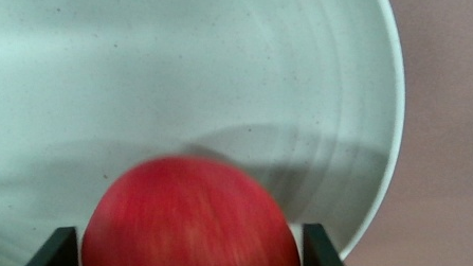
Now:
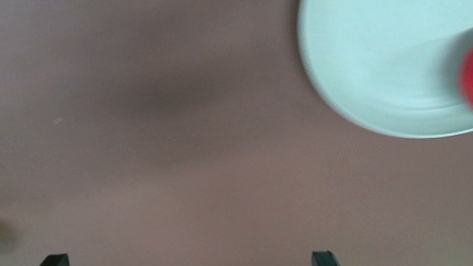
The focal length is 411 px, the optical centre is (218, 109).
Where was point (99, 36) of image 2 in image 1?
out of view
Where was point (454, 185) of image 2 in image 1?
out of view
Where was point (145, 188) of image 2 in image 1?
out of view
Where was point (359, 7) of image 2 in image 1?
out of view
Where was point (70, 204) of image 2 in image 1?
out of view
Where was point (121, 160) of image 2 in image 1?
out of view
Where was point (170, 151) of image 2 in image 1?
out of view
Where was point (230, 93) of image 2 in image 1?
out of view
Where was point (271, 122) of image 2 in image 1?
out of view
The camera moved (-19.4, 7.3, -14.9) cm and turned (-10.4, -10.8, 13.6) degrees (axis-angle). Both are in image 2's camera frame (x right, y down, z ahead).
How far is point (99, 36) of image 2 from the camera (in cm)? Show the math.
In image 1: out of view, so can't triangulate
Estimated depth ≈ 36.4 cm
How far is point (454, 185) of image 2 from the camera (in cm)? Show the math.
In image 1: out of view, so can't triangulate
Estimated depth ≈ 42.1 cm
